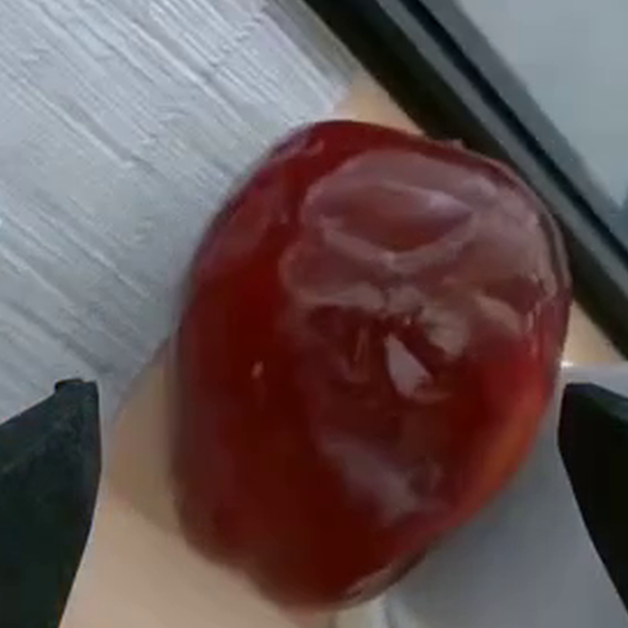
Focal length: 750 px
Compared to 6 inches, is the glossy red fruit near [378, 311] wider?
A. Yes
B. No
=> B
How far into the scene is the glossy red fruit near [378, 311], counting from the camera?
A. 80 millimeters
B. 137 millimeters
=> B
